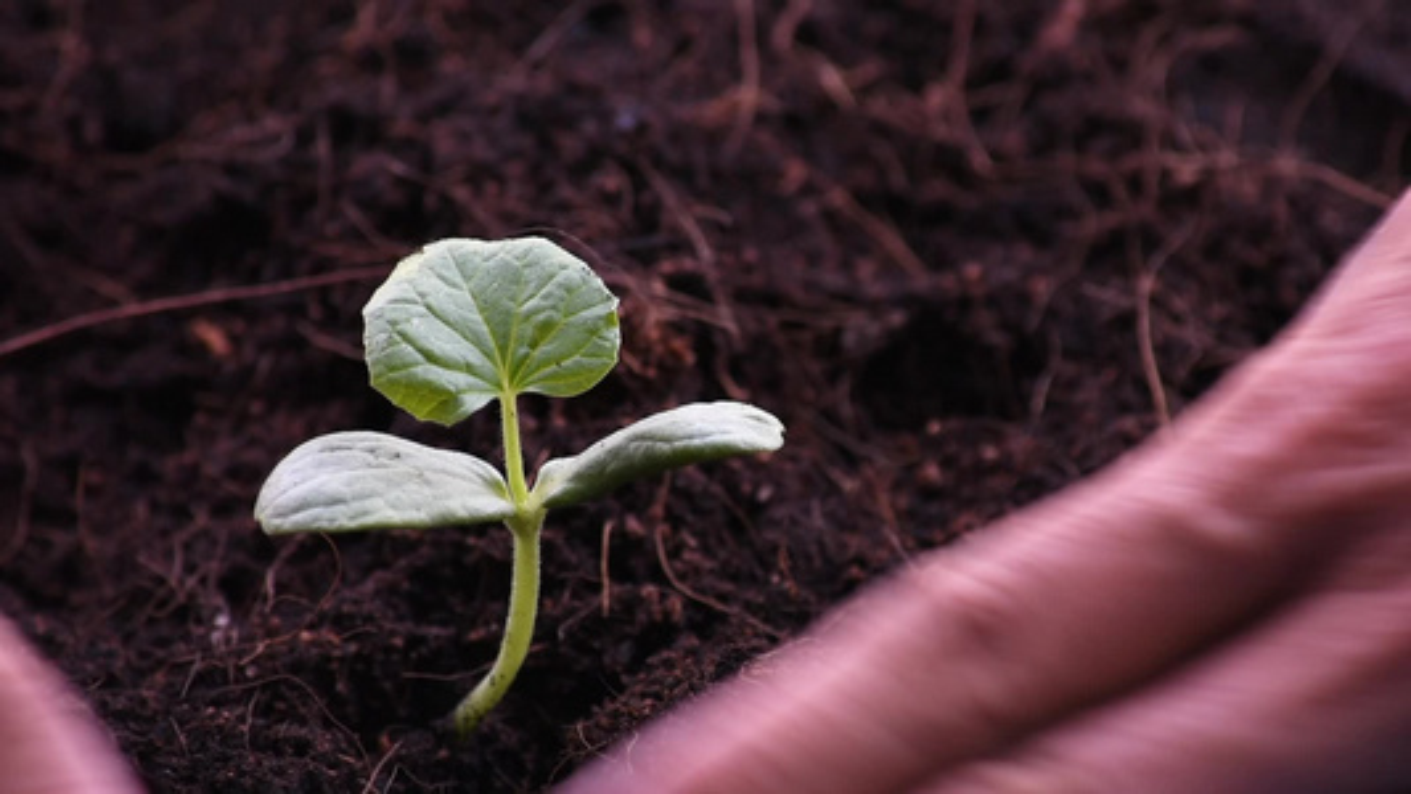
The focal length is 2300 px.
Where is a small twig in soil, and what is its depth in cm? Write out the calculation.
Location: (1147, 318)
Edge pixels: (1160, 424), (1182, 226)
Size in the image = √((1182 - 1160)² + (424 - 226)²) = 199 px
Physical size ≈ 3.4 cm
Distance from the camera = focal length · physical size / size in the image = 2300 · 3.4 / 199 = 39.3 cm
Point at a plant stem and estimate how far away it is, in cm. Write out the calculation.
Location: (512, 625)
Edge pixels: (469, 734), (541, 512)
Size in the image = √((541 - 469)² + (734 - 512)²) = 233 px
Physical size ≈ 3.0 cm
Distance from the camera = focal length · physical size / size in the image = 2300 · 3.0 / 233 = 29.6 cm
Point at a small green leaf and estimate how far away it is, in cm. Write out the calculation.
Location: (377, 488)
Edge pixels: (260, 490), (506, 488)
Size in the image = √((506 - 260)² + (490 - 488)²) = 246 px
Physical size ≈ 2.9 cm
Distance from the camera = focal length · physical size / size in the image = 2300 · 2.9 / 246 = 27.1 cm
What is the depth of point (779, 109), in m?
0.423
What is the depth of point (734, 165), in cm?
40.4
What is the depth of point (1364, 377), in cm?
24.1
